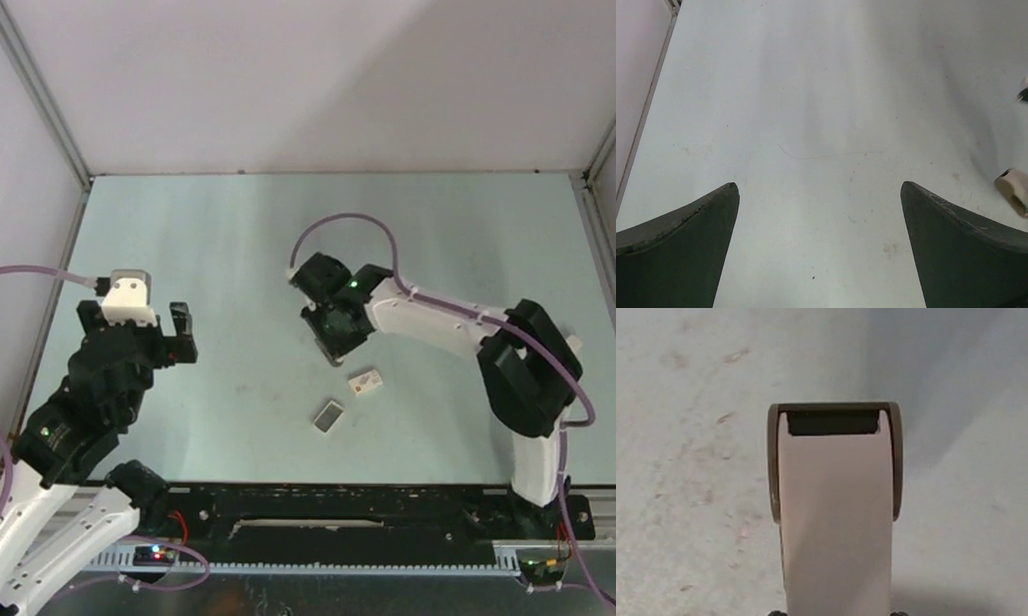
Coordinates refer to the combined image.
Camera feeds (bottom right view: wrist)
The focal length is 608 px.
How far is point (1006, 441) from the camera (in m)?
0.181
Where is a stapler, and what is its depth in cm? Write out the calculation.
Location: (835, 536)
Endpoints: (780, 556), (890, 556)
Size in pixels = 890 - 780 = 110 px
Physical size: about 2.3 cm
Distance = focal length * physical size / size in pixels = 608 * 2.3 / 110 = 12.7 cm
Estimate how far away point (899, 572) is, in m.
0.204
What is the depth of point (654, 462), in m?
0.185
